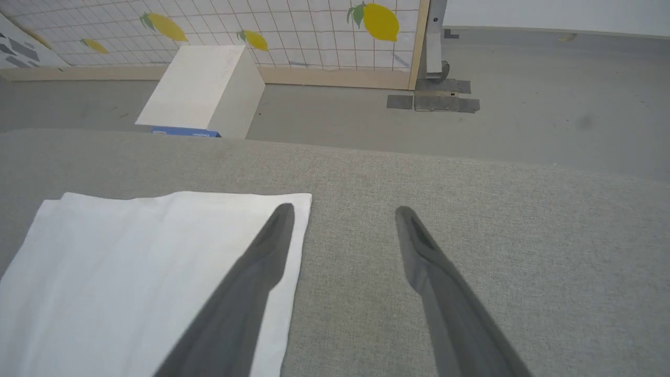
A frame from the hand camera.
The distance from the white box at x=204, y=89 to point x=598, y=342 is 819 millimetres.
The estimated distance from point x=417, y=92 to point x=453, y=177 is 567 millimetres.
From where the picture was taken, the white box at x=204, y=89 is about 672 millimetres away.
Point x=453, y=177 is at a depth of 252 millimetres.
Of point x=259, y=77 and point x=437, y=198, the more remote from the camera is point x=259, y=77.
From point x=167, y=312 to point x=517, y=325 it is 275 millimetres.
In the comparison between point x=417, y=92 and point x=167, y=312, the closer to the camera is point x=167, y=312.
